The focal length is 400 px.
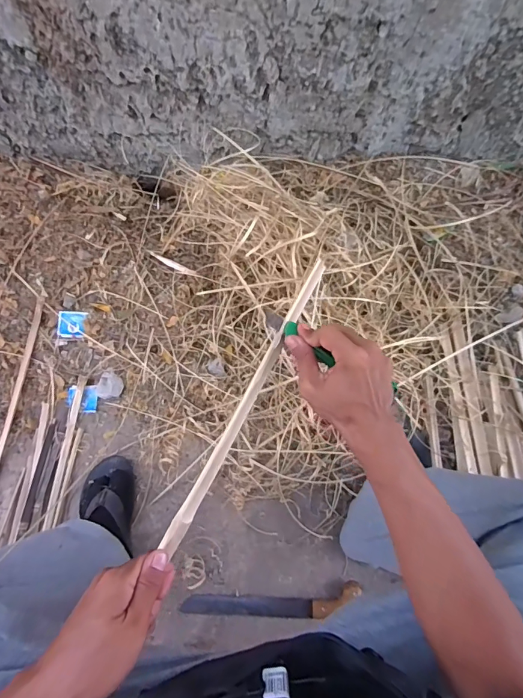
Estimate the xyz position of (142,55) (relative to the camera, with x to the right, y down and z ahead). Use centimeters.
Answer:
(-23.0, -56.5, 76.9)

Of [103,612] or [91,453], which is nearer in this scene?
[103,612]

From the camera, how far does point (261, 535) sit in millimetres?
780

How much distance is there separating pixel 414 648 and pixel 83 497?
2.088 ft

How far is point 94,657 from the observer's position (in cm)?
29.4

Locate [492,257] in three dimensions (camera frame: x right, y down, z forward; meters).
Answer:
(0.547, -0.216, 0.948)

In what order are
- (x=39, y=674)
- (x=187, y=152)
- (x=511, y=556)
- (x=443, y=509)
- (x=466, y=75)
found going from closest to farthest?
1. (x=39, y=674)
2. (x=443, y=509)
3. (x=511, y=556)
4. (x=466, y=75)
5. (x=187, y=152)

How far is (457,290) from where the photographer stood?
36.20 inches

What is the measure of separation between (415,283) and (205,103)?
0.607 m

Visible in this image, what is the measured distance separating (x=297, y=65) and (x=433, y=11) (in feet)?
0.822

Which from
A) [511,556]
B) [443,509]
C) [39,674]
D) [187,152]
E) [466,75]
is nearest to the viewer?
[39,674]

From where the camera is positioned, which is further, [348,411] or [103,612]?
[348,411]

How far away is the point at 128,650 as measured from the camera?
11.84 inches

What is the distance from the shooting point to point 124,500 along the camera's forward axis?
772mm

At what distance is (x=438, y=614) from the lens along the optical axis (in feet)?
1.091

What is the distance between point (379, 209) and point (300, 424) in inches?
21.81

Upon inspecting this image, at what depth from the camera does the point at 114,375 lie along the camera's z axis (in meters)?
0.881

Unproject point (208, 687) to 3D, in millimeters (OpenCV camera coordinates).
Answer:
(-41, 266, 314)

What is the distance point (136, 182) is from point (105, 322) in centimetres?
38.2

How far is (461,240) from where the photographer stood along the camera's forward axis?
0.942m

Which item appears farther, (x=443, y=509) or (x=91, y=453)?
(x=91, y=453)

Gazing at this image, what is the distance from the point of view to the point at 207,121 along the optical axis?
35.39 inches

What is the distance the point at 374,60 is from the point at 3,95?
0.766 m
